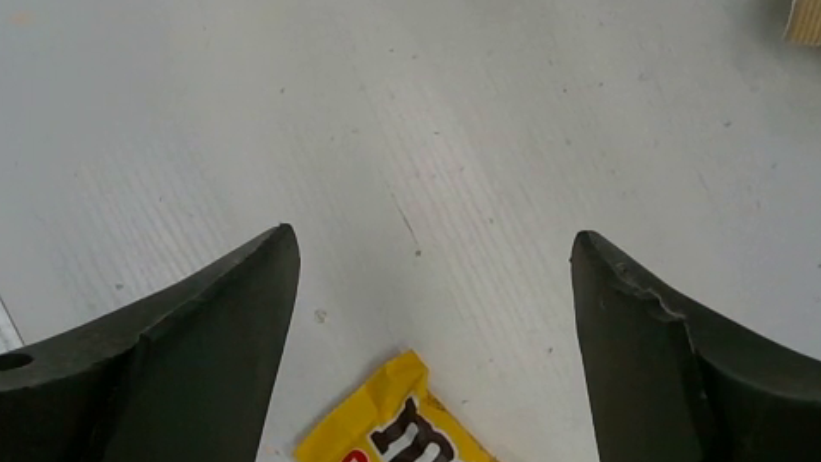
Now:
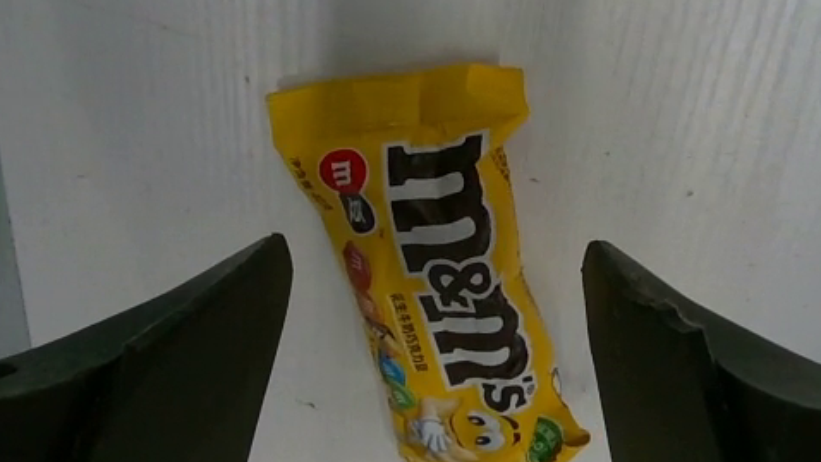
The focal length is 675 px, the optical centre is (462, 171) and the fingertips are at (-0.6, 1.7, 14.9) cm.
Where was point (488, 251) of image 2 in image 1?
[455, 455]
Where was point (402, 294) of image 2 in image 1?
out of view
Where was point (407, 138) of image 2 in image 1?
[377, 423]
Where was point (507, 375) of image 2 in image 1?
out of view
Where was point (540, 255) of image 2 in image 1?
[498, 442]
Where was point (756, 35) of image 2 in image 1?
[515, 252]
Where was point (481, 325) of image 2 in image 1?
out of view
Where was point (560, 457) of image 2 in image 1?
out of view
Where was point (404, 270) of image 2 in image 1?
out of view
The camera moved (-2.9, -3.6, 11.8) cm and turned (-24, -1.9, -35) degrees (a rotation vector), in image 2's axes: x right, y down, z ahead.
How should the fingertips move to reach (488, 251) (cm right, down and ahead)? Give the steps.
In image 1: (455, 455)
Lens distortion: small
Corrected for the turn = (455, 455) rotated by (24, 1.9, 35) degrees = (407, 129)
Parallax in y = 129 - 251 = -122 px
Pixels from centre = 129 - 171 = -42 px
Depth = (focal length × move down - pixels from centre × move ahead) / parallax = (675 × (-3.6) - (-42) × 11.8) / (-122) = (-2430 - (-495.6)) / (-122) = -1934.4 / (-122) = 15.9 cm
Right of the camera = (x - centre x) × depth / focal length = (488 - 462) × 15.9 / 675 = 0.6 cm
Down from the camera = (y - centre y) × depth / focal length = (251 - 171) × 15.9 / 675 = 1.9 cm
Offset = (right, down, depth) - fingertips = (0.6, 1.9, 15.9) - (-0.6, 1.7, 14.9) = (1.2, 0.2, 1.0) cm
If I closed now, would that point be between the fingertips? yes
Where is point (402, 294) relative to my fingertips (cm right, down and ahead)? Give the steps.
In image 1: out of view, so can't triangulate
Depth ≈ 17.0 cm
Right of the camera = (x - centre x) × depth / focal length = (402 - 462) × 17.0 / 675 = -1.5 cm
Down from the camera = (y - centre y) × depth / focal length = (294 - 171) × 17.0 / 675 = 3.1 cm
Offset = (right, down, depth) - fingertips = (-1.5, 3.1, 17.0) - (-0.6, 1.7, 14.9) = (-0.9, 1.4, 2.1) cm
If I closed now, would that point be between the fingertips? no
